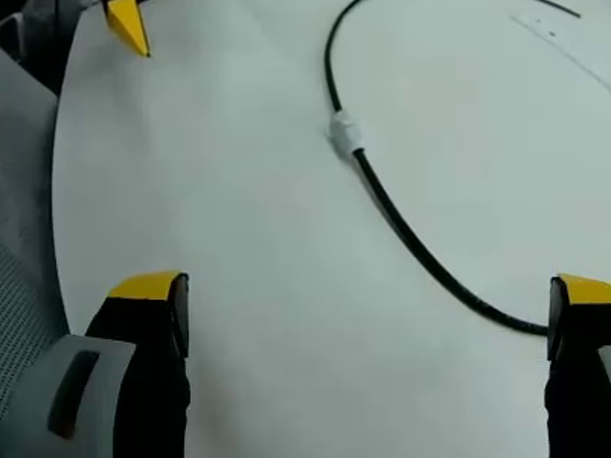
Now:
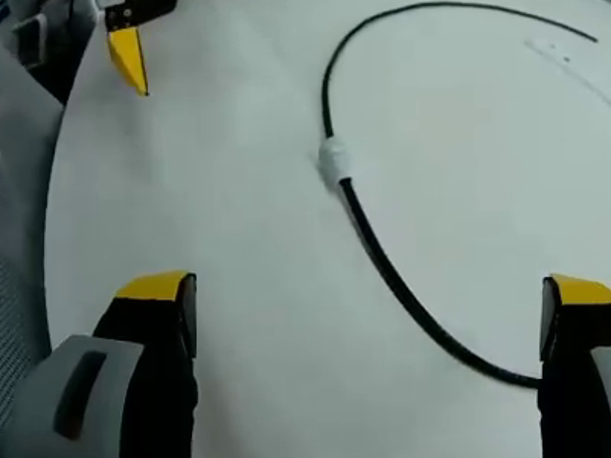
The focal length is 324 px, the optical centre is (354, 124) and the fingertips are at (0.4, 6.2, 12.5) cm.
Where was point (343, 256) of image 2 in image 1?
[360, 227]
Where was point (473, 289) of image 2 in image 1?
[482, 248]
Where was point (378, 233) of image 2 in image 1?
[393, 201]
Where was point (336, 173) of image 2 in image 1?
[348, 144]
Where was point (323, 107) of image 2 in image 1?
[328, 81]
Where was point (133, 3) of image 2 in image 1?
out of view
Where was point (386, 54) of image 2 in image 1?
[382, 28]
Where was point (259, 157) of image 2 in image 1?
[269, 131]
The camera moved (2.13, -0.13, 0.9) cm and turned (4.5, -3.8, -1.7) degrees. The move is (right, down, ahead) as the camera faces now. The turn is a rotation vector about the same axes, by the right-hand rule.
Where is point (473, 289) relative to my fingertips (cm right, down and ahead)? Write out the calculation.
In image 1: (482, 248)
Lens distortion: large, but it mostly cancels out here
Corrected for the turn = (482, 248) rotated by (-4.5, 3.8, 1.7) degrees = (508, 287)
Parallax in x = 508 - 473 = 35 px
Pixels from centre = 508 - 354 = 154 px
Depth = (focal length * move right - pixels from centre * move ahead) / parallax = (324 * 2.13 - 154 * 0.9) / 35 = (690.12 - 138.6) / 35 = 551.52 / 35 = 15.8 cm
Right of the camera ≈ 6.7 cm
Down from the camera ≈ 9.4 cm
From the fingertips = (right, down, depth) - fingertips = (6.7, 9.4, 15.8) - (0.4, 6.2, 12.5) = (6.3, 3.2, 3.3) cm
Would the fingertips close on that exact spot? no
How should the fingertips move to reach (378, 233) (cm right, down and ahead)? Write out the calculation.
In image 1: (393, 201)
Lens distortion: small
Corrected for the turn = (393, 201) rotated by (-4.5, 3.8, 1.7) degrees = (413, 231)
Parallax in x = 413 - 378 = 35 px
Pixels from centre = 413 - 354 = 59 px
Depth = (focal length * move right - pixels from centre * move ahead) / parallax = (324 * 2.13 - 59 * 0.9) / 35 = (690.12 - 53.1) / 35 = 637.02 / 35 = 18.2 cm
Right of the camera ≈ 1.4 cm
Down from the camera ≈ 6.4 cm
From the fingertips = (right, down, depth) - fingertips = (1.4, 6.4, 18.2) - (0.4, 6.2, 12.5) = (1.0, 0.2, 5.7) cm
Would the fingertips close on that exact spot? no
